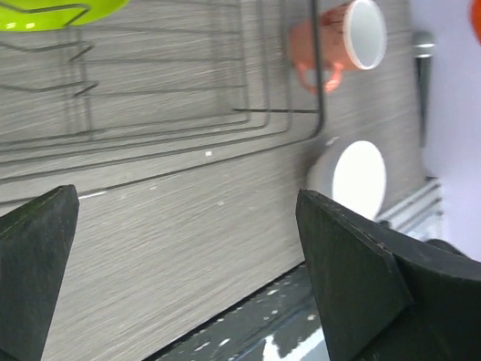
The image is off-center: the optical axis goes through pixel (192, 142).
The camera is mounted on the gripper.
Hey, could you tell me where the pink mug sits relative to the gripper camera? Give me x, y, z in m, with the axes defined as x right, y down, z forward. 0.166, -0.114, 0.443
